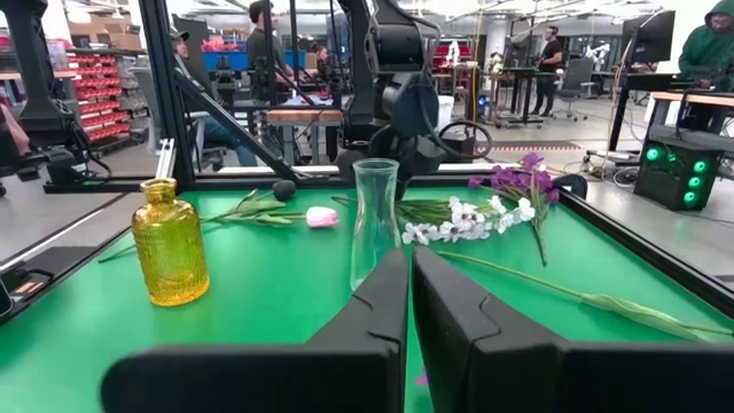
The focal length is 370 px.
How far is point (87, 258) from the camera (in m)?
0.508
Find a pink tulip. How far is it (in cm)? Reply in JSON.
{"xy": [322, 218], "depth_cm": 58.1}
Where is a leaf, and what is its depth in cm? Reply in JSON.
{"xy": [646, 316], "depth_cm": 35.7}
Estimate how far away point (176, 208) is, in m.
0.382
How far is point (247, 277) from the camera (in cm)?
45.4
